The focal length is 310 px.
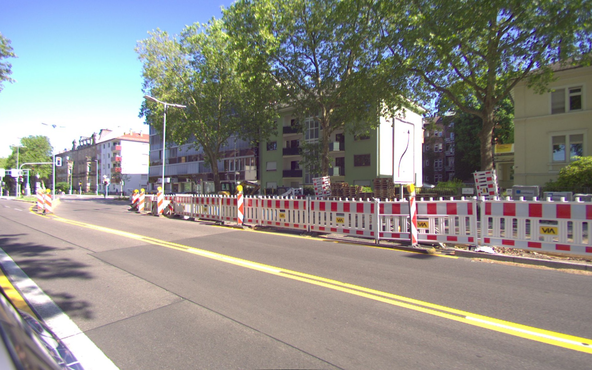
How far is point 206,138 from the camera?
1423 inches

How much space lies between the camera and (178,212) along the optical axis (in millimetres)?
14760

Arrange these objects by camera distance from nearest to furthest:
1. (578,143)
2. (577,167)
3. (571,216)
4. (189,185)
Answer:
(571,216) < (577,167) < (578,143) < (189,185)

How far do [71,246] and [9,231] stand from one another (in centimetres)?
555

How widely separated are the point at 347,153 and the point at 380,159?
3.96 metres

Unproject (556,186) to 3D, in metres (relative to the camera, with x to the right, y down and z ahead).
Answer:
(16.17, 0.14, 18.79)

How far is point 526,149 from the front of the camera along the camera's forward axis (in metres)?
24.0

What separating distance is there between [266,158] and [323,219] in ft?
74.3

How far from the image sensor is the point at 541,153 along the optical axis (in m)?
23.4

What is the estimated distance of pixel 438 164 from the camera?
7773cm

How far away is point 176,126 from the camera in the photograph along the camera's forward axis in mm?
40523

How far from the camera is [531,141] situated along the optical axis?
2383 cm

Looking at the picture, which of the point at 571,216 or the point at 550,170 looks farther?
the point at 550,170

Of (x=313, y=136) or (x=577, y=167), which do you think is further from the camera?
(x=313, y=136)

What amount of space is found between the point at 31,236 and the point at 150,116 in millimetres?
31627

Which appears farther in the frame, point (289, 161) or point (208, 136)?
point (289, 161)

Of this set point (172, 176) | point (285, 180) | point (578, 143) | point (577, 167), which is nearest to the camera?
point (577, 167)

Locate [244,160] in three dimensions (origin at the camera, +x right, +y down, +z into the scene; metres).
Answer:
(-6.92, -3.41, 45.49)

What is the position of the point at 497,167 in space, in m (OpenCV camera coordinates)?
(37.79, -2.91, 56.43)

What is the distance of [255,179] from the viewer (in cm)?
4391

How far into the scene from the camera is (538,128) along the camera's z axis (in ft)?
77.4

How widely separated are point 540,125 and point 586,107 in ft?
25.2

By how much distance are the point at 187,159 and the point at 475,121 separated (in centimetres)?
5364
